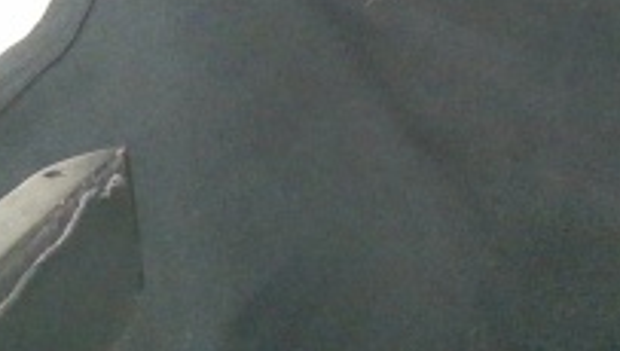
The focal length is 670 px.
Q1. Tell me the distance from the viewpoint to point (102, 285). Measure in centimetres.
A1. 8.5 centimetres or so.

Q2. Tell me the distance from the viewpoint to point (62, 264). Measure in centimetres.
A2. 7.6 centimetres or so.

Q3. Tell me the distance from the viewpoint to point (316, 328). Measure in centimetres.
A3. 12.3 centimetres or so.

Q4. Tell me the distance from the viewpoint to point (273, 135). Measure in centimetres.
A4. 15.6 centimetres or so.

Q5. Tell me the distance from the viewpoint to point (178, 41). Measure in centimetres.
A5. 17.9 centimetres or so.

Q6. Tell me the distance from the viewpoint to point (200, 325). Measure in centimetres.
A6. 12.5 centimetres or so.

